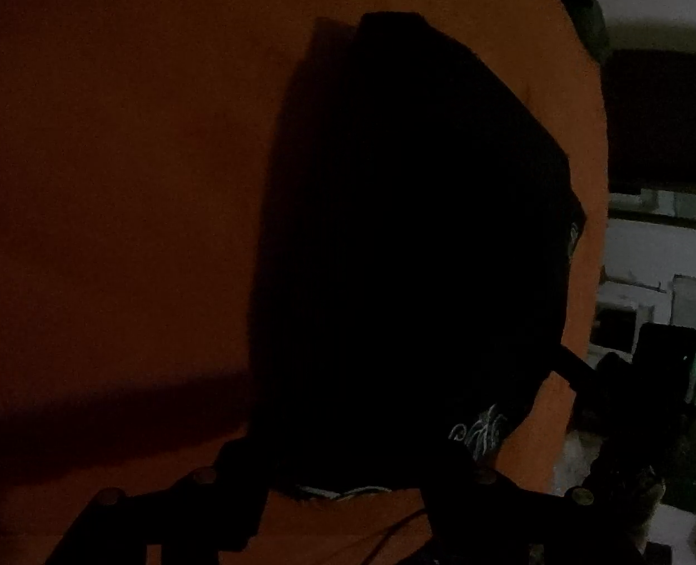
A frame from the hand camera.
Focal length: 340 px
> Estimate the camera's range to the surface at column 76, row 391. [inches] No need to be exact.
approximately 4in
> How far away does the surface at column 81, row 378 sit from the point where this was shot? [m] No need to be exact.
approximately 0.10m
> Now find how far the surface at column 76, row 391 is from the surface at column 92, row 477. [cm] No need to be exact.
approximately 4cm
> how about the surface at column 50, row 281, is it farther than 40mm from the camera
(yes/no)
yes
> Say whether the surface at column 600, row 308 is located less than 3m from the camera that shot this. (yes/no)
yes
